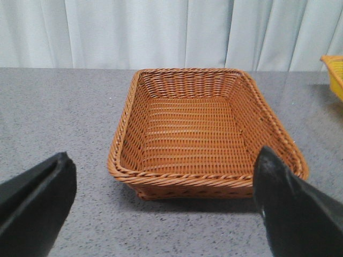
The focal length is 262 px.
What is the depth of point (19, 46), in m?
0.71
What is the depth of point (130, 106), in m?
0.43
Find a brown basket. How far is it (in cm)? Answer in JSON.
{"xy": [198, 129], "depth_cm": 47.9}
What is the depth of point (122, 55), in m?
0.73
